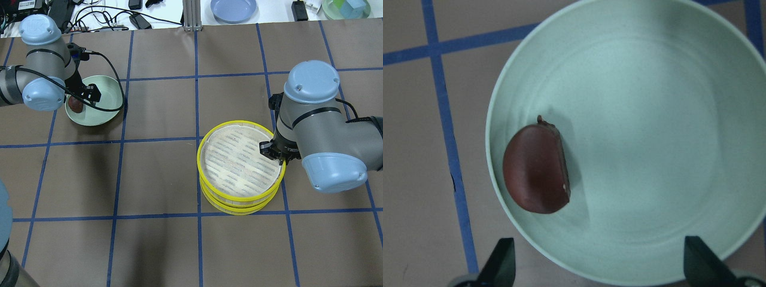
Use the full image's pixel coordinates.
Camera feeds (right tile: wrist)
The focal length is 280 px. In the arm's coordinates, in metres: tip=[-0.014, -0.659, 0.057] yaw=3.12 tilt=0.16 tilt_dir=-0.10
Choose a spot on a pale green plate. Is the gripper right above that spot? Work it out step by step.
Pale green plate: at (652, 119)
Spot straight below the gripper: (603, 212)
Error right in the picture: about 0.035 m
Error up in the picture: about 0.071 m
Picture right, in the arm's axes = (cos(yaw), sin(yaw)) = (cos(3.12), sin(3.12)) = (-1.000, 0.022)
Picture up, in the arm's axes = (-sin(yaw), cos(yaw)) = (-0.022, -1.000)
Move = error right * picture right + error up * picture up = 0.035 * (-1.000, 0.022) + 0.071 * (-0.022, -1.000) = (-0.037, -0.070) m
Target = tip + move = (-0.014, -0.659) + (-0.037, -0.070) = (-0.051, -0.729) m
Distance to move = sqrt((-0.037)^2 + (-0.070)^2) = 0.079 m
Lined up (within 0.02 m)? 0.079 >= 0.02, so no
